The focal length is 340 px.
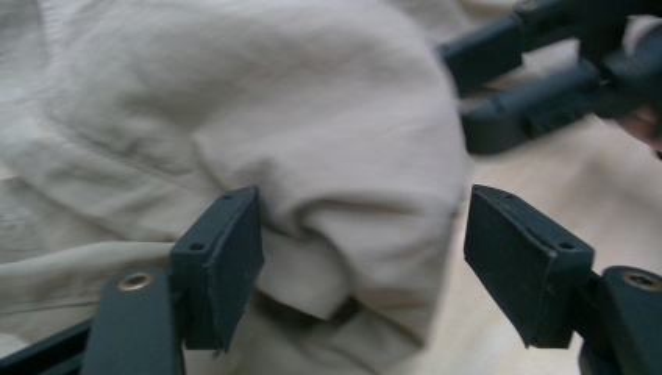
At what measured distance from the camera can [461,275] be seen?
155mm

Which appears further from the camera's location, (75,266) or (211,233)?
(75,266)

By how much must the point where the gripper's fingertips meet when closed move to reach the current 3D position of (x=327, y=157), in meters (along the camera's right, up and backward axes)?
(-0.011, 0.016, 0.019)

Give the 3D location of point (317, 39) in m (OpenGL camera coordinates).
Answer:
(-0.004, 0.043, -0.098)

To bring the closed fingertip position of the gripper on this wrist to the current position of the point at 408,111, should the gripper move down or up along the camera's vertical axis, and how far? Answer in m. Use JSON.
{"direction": "up", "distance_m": 0.029}

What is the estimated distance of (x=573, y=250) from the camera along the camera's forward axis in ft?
0.212

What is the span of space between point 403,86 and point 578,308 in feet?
0.223

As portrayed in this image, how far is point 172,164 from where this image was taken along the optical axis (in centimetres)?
12.2

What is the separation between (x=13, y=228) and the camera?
0.117 m

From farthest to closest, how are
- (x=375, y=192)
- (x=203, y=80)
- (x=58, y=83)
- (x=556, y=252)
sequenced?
(x=58, y=83), (x=203, y=80), (x=375, y=192), (x=556, y=252)

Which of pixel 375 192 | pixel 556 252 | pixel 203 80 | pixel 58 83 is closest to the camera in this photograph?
pixel 556 252

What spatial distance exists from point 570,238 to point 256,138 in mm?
86

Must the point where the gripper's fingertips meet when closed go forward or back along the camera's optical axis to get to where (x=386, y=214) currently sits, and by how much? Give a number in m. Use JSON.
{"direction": "back", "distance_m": 0.025}

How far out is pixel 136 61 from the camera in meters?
0.115

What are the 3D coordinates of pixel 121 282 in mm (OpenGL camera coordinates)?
(-39, -18, -63)

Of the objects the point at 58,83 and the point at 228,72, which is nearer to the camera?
the point at 228,72

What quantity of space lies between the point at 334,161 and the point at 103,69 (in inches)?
3.81

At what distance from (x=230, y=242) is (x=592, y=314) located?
0.073m

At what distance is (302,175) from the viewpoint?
3.73 inches

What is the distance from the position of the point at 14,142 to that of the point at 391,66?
144mm

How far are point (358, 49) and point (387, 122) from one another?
0.024 meters

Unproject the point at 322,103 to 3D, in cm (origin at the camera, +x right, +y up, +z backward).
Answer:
(-0.3, 2.5, -10.3)

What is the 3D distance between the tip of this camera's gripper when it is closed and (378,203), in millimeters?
26

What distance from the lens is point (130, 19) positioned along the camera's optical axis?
0.120 m

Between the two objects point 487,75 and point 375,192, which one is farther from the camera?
point 487,75

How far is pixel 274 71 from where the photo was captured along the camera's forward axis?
0.104m

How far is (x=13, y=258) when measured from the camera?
0.112 meters
